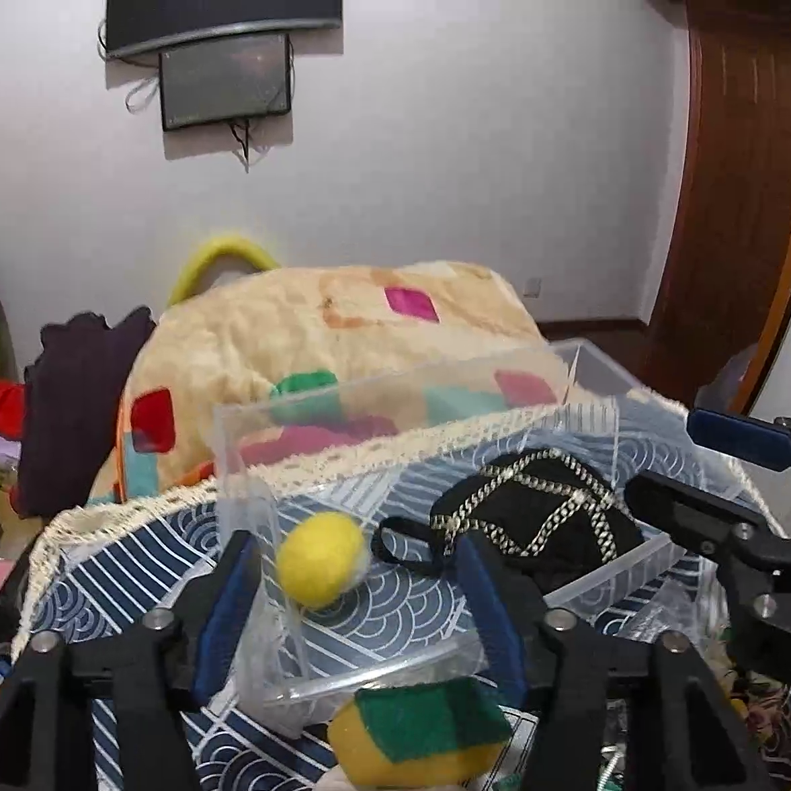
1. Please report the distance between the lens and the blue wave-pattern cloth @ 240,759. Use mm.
141
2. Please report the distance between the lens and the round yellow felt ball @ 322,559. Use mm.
185
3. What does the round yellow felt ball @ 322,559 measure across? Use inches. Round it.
2
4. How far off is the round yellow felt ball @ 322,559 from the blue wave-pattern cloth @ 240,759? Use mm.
109
